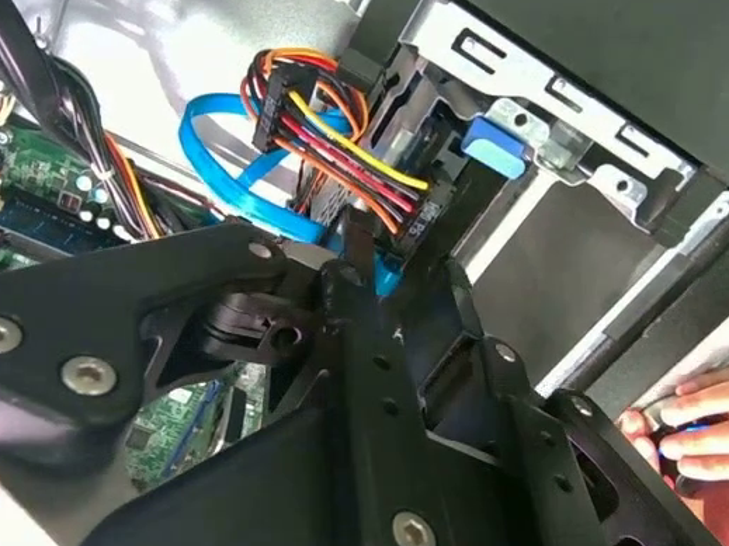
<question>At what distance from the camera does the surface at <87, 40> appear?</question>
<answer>0.276m</answer>
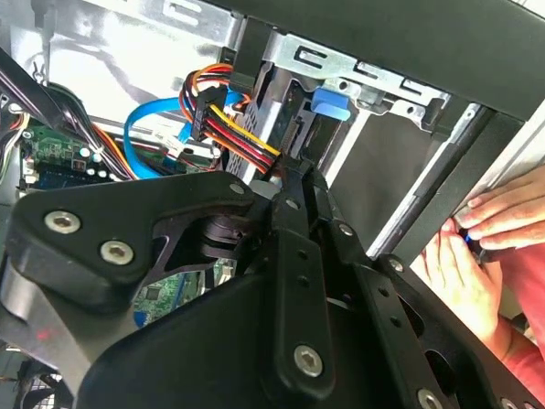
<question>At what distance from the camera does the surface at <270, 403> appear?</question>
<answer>0.062m</answer>
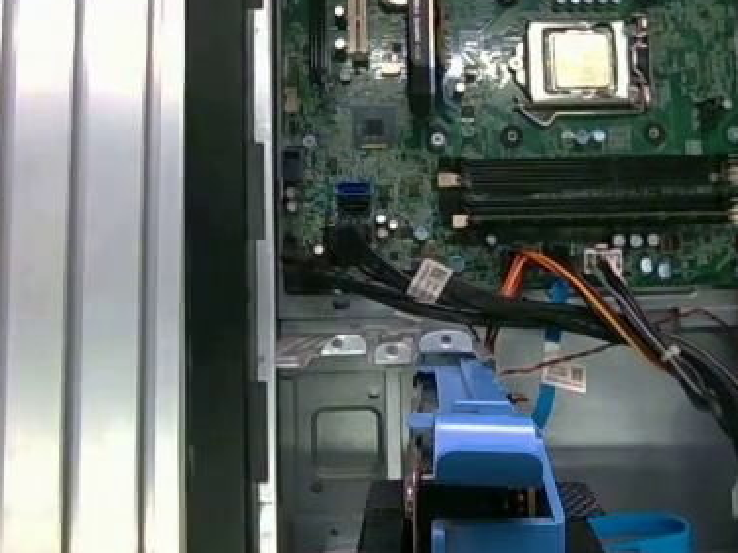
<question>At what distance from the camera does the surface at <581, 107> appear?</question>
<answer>0.401m</answer>
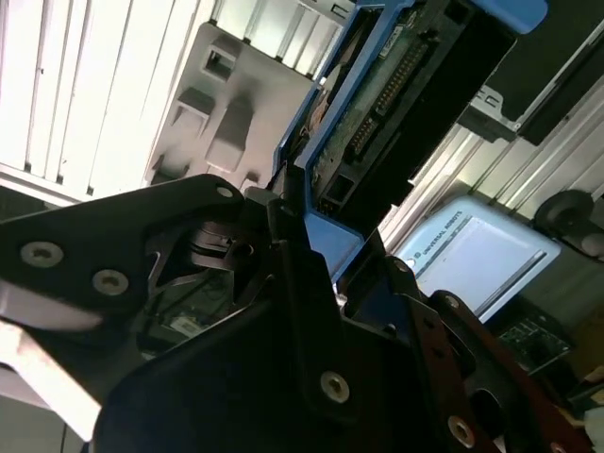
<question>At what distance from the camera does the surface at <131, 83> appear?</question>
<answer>0.436m</answer>
